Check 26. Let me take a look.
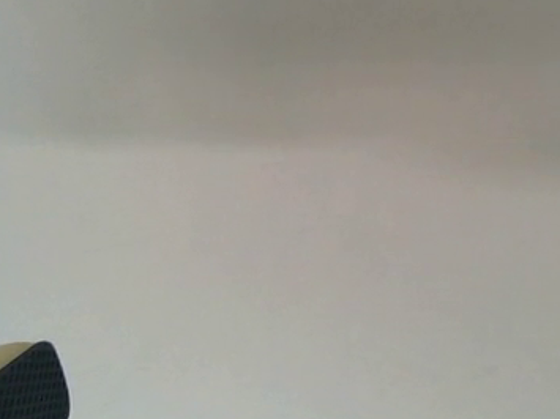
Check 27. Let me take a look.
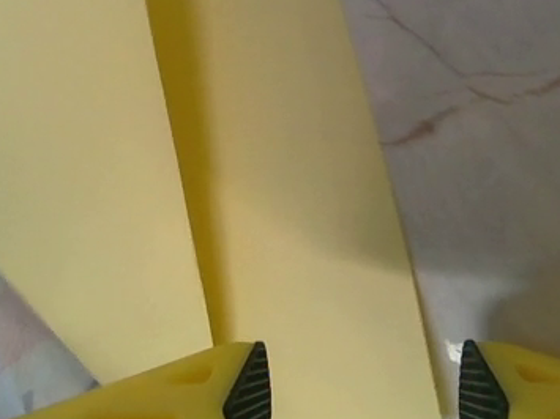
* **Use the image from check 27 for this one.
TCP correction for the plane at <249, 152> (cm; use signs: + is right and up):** [-2.0, +2.2]
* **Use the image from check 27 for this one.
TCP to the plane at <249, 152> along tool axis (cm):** 2.9
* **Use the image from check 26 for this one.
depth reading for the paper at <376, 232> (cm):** 12.7
